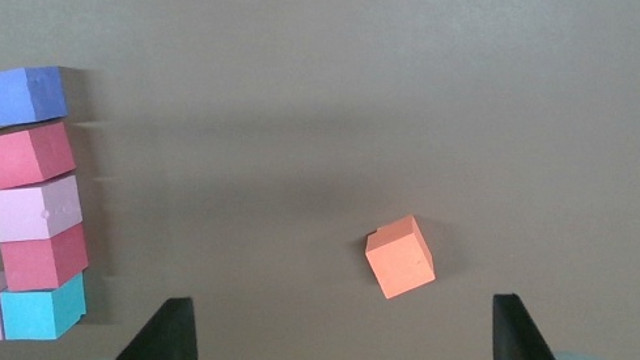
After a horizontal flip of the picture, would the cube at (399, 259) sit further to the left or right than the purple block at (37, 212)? left
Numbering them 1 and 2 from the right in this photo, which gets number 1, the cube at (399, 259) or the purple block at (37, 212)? the cube
